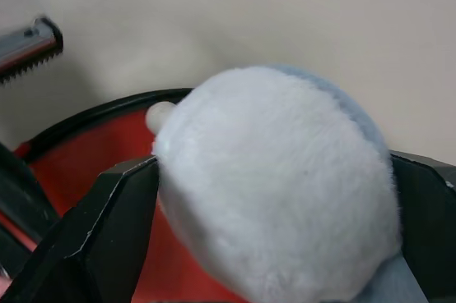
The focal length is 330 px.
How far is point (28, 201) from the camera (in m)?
0.105
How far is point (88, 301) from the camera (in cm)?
6.0
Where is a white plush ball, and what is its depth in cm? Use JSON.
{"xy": [277, 195], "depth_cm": 7.7}
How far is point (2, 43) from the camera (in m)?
0.134
